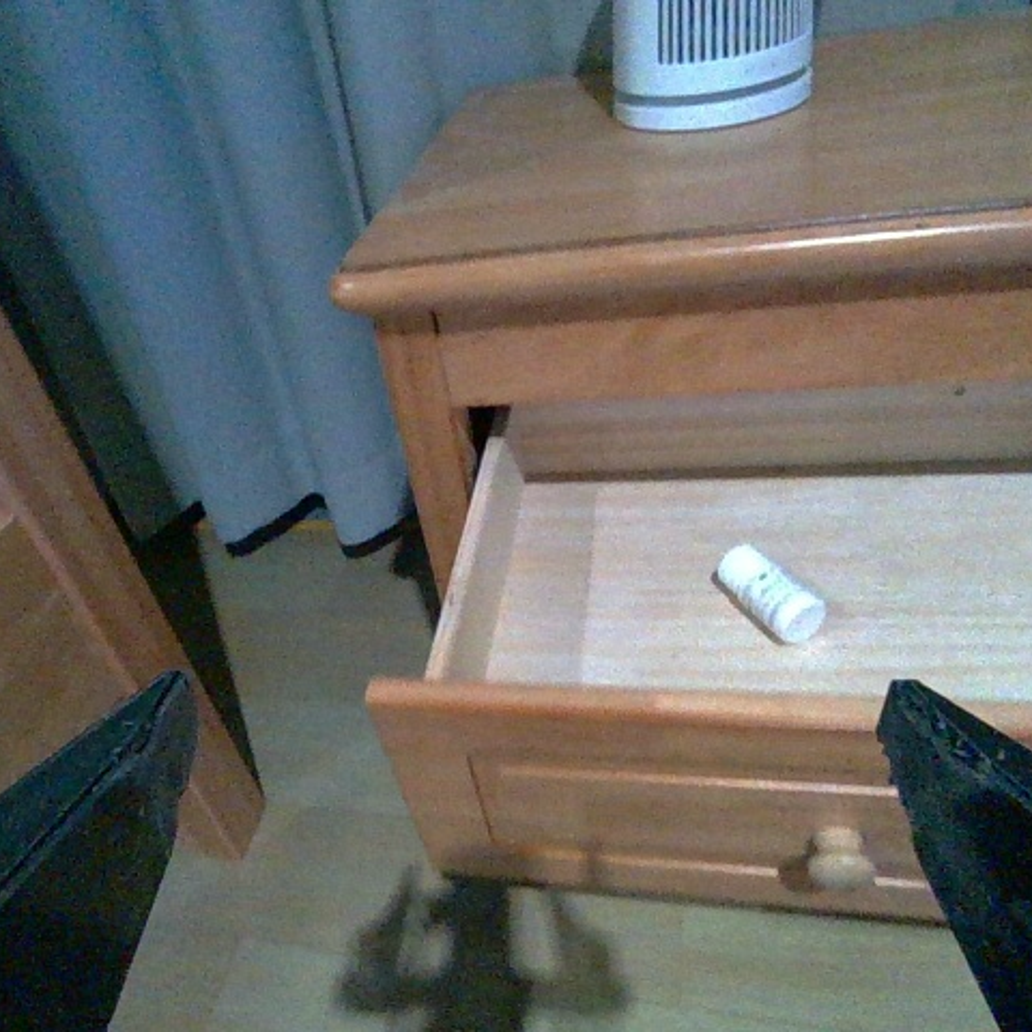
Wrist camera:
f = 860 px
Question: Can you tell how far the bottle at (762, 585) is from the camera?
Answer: 45.2 cm.

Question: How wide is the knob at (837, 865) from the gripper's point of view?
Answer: 2.0 cm.

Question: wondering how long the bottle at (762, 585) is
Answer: 6.2 cm.

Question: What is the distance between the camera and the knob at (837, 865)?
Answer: 32.6 cm.

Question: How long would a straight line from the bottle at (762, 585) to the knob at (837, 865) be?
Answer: 16.1 cm.

